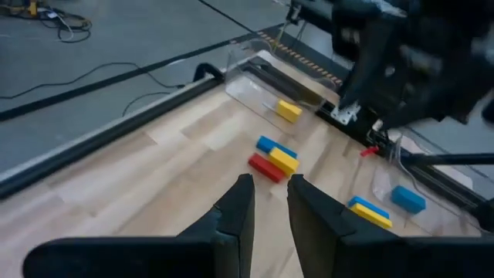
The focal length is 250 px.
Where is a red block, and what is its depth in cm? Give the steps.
Pixel: (261, 164)
Opposite edges: (251, 157), (282, 178)
Size in pixels = sqrt((282 - 251)^2 + (178 - 157)^2) = 37 px
Actual size: about 7.4 cm
Depth = focal length * actual size / size in pixels = 250 * 7.4 / 37 = 50.0 cm
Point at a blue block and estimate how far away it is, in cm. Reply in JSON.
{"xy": [356, 200], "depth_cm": 50.0}
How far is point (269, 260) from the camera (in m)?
0.389
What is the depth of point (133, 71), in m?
1.950
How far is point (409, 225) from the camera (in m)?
0.530
